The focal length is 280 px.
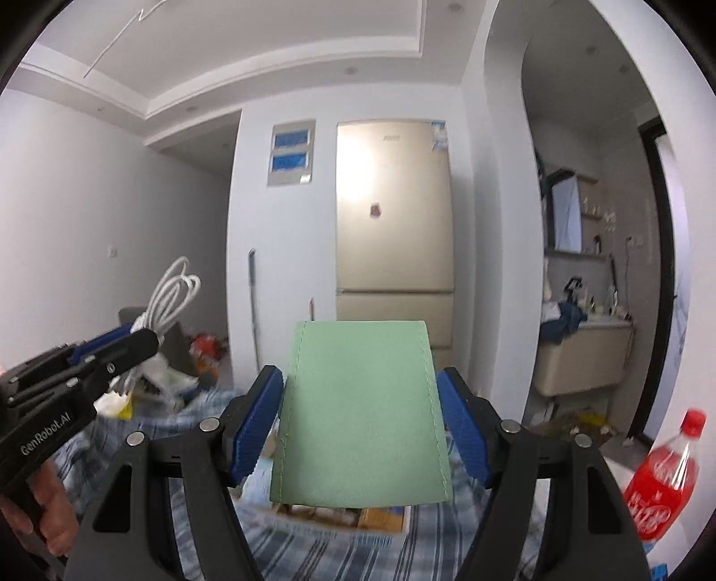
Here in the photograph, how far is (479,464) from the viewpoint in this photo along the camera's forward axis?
0.212 feet

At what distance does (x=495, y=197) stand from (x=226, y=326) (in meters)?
3.65

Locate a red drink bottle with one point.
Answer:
(666, 478)

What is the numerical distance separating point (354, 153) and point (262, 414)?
1272 mm

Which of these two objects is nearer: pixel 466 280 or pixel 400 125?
pixel 400 125

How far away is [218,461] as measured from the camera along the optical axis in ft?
0.20

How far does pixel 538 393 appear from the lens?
1.53 meters

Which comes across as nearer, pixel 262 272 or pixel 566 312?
pixel 566 312

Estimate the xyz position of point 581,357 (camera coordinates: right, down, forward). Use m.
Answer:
(1.228, 0.322, 1.108)

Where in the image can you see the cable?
(172, 294)

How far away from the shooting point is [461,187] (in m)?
1.57

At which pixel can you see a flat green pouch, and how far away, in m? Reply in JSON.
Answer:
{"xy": [361, 410], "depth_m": 0.109}

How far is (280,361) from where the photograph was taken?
1832 millimetres

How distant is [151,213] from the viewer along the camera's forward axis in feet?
7.20

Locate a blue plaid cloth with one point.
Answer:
(313, 554)

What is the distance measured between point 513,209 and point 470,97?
88.3cm

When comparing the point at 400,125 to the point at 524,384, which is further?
the point at 524,384

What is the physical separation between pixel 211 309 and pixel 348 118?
289.8 cm

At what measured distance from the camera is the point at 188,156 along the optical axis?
2462 millimetres

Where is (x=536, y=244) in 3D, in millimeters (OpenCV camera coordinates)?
(886, -266, 1131)

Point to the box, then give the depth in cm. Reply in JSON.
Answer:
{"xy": [349, 513], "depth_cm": 25.2}

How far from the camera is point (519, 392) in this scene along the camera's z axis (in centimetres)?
121.5
